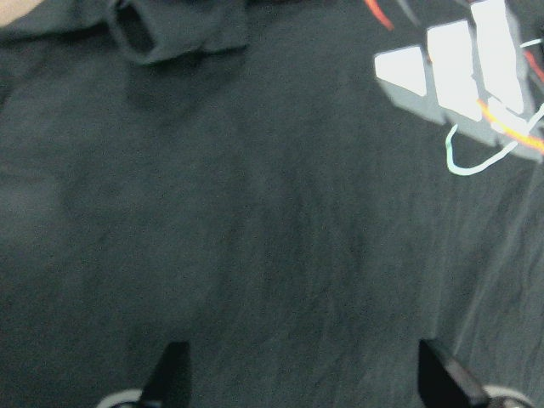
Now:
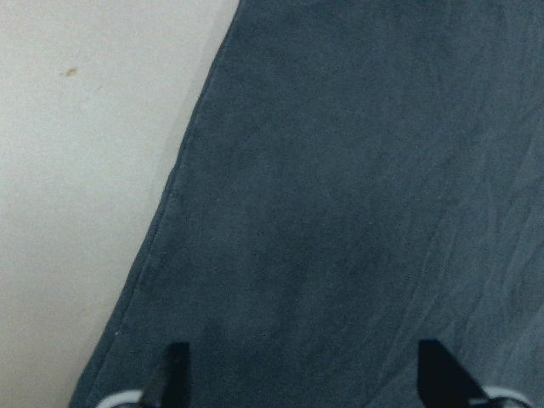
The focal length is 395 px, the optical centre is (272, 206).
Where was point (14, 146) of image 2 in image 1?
out of view
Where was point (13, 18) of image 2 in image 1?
out of view
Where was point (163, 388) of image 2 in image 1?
on the gripper
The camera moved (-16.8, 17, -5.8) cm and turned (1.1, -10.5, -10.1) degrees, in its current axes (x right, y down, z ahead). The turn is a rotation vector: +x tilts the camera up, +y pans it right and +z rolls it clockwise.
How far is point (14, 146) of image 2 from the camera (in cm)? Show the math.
In image 1: out of view, so can't triangulate
Depth by eye ≈ 17.4 cm
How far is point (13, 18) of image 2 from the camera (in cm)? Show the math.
In image 1: out of view, so can't triangulate
Depth by eye ≈ 17.9 cm
